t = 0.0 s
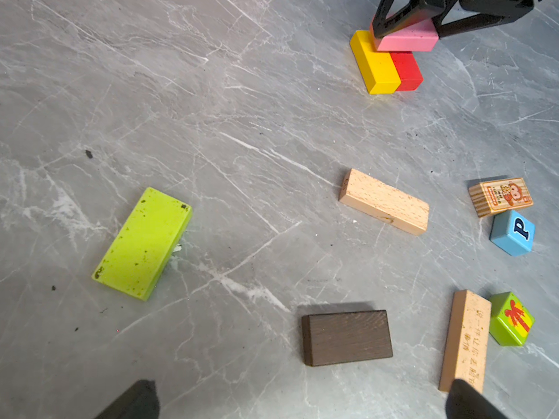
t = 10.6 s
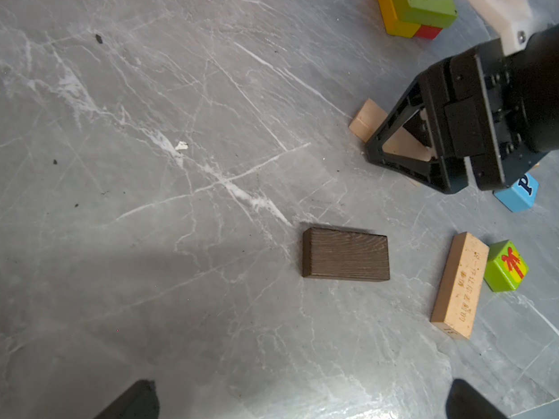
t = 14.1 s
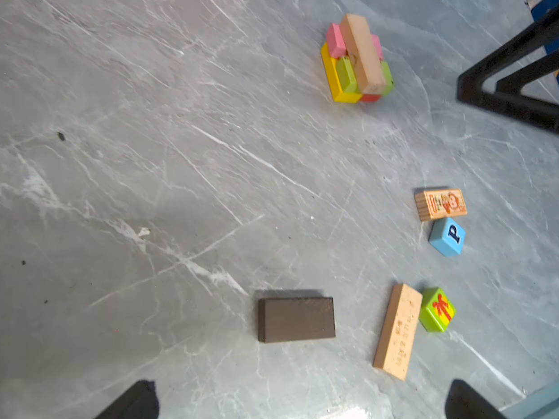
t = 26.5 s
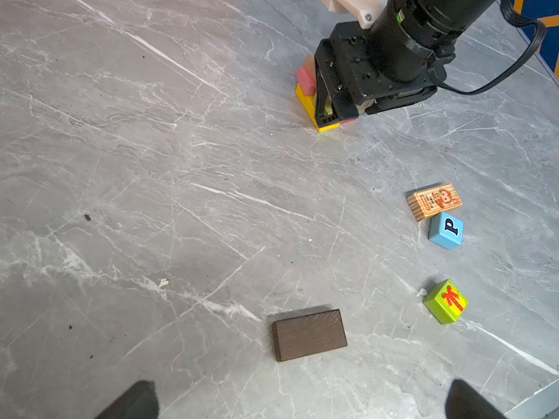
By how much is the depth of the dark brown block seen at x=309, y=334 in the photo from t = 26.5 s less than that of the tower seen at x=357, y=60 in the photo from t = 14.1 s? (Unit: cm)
4.5 cm

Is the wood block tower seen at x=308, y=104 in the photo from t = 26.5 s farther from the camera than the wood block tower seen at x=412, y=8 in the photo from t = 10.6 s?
yep

